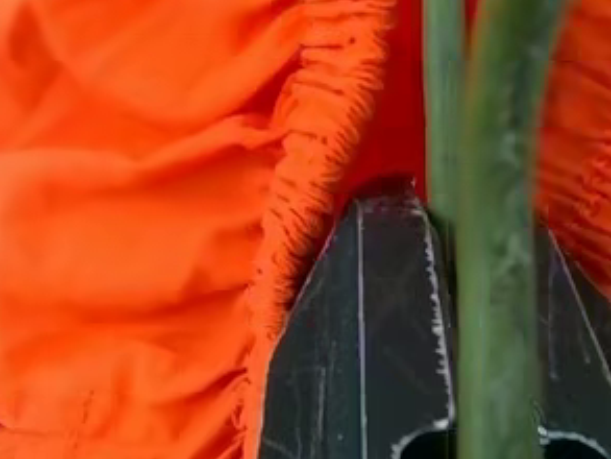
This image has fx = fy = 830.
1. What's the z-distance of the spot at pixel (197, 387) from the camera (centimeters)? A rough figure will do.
About 12 centimeters.
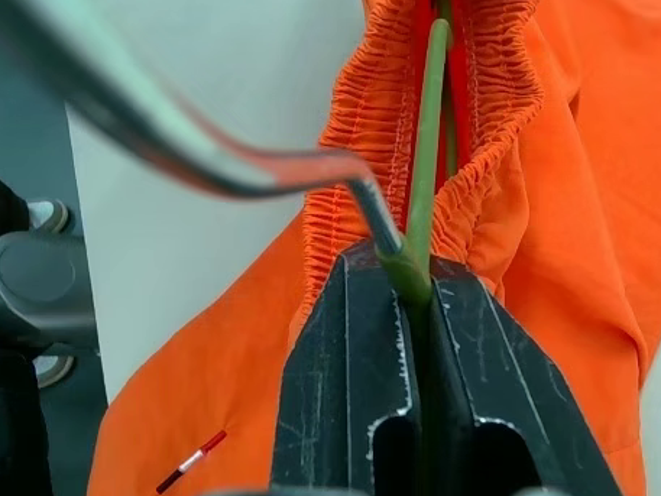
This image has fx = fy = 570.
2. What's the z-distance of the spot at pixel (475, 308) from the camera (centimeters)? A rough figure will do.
About 7 centimeters.
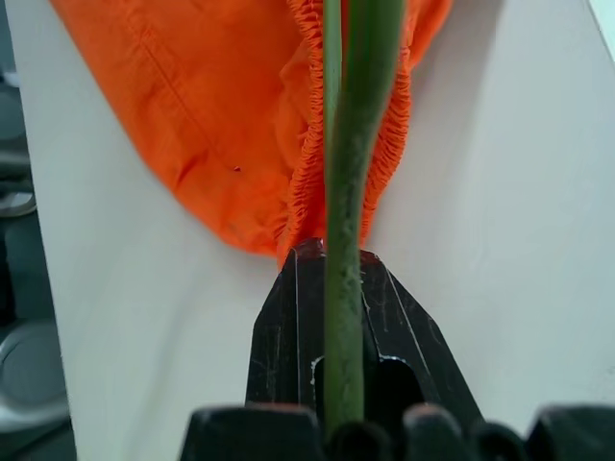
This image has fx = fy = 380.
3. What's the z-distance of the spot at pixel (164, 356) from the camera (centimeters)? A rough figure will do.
About 21 centimeters.
